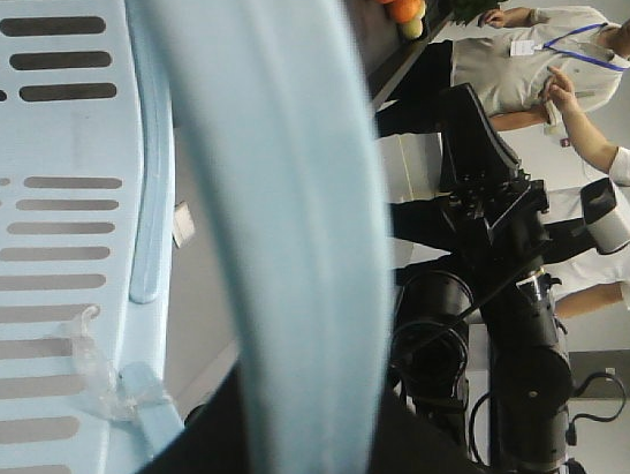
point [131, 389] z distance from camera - 220 millimetres
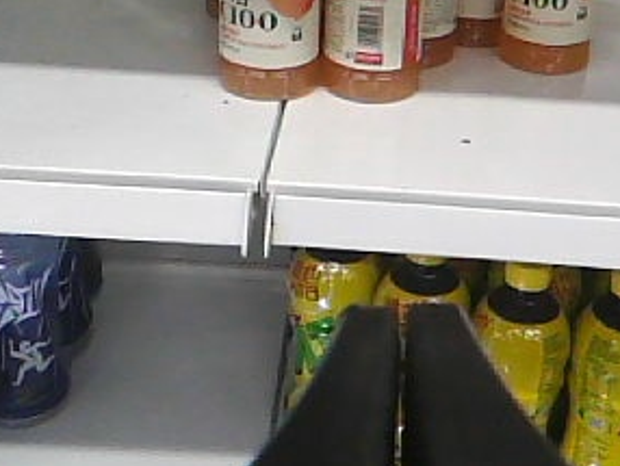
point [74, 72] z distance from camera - 692 millimetres
